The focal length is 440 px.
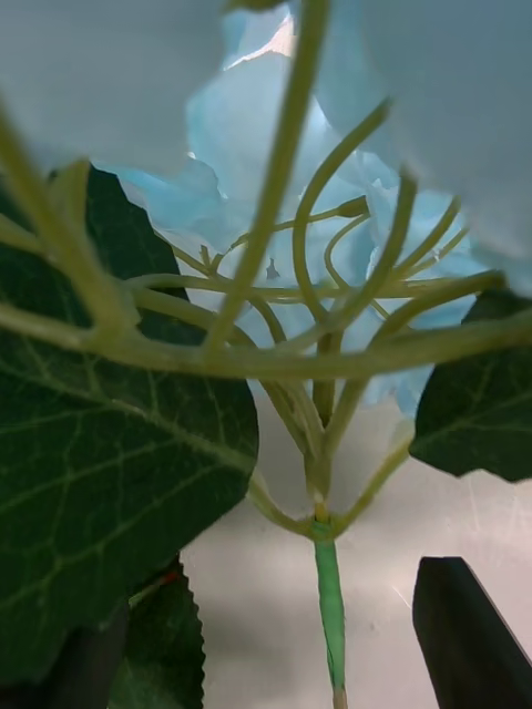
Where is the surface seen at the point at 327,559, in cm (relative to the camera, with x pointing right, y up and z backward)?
(2.0, -5.9, -12.6)

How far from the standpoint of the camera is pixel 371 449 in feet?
0.40

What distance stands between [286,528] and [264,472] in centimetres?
1.8

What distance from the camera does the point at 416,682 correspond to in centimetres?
12.8

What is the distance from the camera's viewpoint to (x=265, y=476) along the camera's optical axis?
126 millimetres

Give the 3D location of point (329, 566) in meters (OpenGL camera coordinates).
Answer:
(0.020, -0.062, -0.126)

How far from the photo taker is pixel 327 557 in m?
0.13

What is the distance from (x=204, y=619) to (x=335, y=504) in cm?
5.6

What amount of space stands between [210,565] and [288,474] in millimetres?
38

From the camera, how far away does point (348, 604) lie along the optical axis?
0.417 feet

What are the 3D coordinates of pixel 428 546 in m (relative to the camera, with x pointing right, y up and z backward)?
(0.047, -0.054, -0.122)

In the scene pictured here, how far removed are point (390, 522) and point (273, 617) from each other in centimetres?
4.7

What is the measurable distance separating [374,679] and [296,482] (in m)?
0.07

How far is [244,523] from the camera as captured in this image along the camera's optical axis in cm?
12.8

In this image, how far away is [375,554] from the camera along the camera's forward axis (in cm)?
12.4

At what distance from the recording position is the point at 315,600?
128mm

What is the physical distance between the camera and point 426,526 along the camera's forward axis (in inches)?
4.79
